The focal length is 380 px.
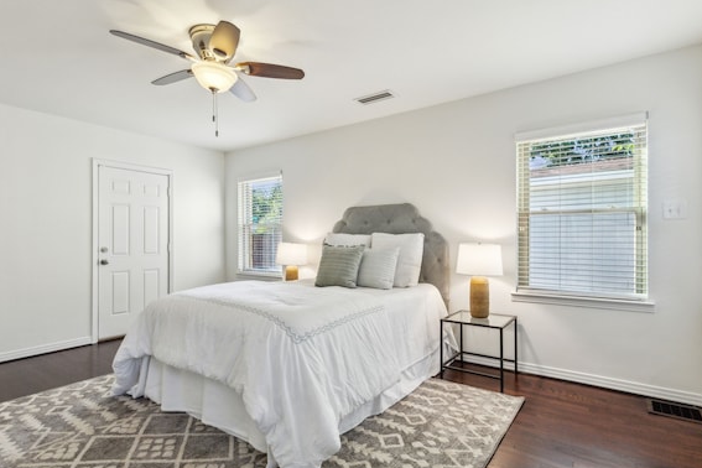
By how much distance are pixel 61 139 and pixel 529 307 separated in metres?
4.84

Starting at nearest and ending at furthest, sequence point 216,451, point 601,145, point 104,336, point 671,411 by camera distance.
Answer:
point 216,451 → point 671,411 → point 601,145 → point 104,336

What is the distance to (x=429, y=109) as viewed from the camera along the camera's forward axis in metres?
3.68

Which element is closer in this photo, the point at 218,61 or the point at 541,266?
the point at 218,61

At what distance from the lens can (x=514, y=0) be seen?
2078 millimetres

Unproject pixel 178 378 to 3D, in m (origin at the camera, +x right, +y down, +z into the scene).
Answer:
(-1.11, 0.93, 2.42)

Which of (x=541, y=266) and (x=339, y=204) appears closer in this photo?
(x=541, y=266)

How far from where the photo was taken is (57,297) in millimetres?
3917

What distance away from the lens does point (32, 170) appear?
3.78 meters

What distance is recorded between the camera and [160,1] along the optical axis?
2065 millimetres

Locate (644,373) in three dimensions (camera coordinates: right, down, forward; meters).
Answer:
(2.07, 0.98, 2.62)

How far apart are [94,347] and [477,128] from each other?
4.47m

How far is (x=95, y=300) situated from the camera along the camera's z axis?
4199 mm

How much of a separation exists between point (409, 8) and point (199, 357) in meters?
2.30

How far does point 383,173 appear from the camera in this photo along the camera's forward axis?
13.1 feet

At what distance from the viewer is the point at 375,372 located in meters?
2.26

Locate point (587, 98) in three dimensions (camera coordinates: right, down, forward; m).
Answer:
(1.80, -1.03, 2.88)

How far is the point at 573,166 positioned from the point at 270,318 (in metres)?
2.56

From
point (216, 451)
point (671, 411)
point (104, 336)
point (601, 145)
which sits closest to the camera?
point (216, 451)

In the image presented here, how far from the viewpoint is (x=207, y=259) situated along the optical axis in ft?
17.7

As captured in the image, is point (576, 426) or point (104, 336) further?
point (104, 336)

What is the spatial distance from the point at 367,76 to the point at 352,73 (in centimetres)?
13

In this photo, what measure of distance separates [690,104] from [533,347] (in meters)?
2.03
